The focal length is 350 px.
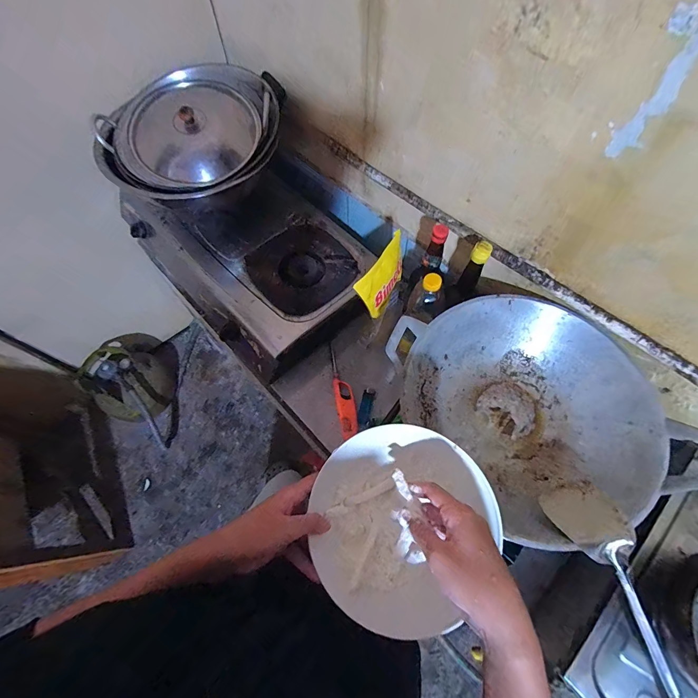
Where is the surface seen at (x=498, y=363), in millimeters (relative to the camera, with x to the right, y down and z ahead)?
(285, 28, 666)

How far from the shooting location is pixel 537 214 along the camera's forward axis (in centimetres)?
57.5

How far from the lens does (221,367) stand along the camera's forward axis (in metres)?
1.492

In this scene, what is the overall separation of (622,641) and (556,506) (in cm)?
20.1

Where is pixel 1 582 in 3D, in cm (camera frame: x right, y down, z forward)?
(-79.0, 53.2, 79.6)

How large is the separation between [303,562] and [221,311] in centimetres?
61.2

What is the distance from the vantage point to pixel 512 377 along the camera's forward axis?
0.663 m

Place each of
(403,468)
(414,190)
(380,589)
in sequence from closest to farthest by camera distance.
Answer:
1. (380,589)
2. (403,468)
3. (414,190)

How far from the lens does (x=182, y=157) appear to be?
80.2 cm

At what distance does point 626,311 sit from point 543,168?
26.4 cm

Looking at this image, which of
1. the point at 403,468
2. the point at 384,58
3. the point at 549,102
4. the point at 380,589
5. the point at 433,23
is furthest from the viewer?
the point at 384,58

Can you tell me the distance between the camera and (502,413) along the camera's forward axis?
0.637 meters

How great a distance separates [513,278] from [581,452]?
1.108ft

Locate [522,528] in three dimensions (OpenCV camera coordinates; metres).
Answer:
(0.236, 0.244, 0.475)

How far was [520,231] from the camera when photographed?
618 millimetres

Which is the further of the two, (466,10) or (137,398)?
(137,398)

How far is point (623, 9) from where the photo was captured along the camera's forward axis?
0.371 metres

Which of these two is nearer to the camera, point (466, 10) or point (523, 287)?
point (466, 10)

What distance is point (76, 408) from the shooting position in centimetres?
134.8

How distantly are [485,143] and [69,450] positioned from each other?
165.7 cm

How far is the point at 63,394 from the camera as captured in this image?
131.1 cm

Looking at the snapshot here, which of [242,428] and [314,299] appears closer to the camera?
[314,299]

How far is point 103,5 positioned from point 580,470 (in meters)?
1.252
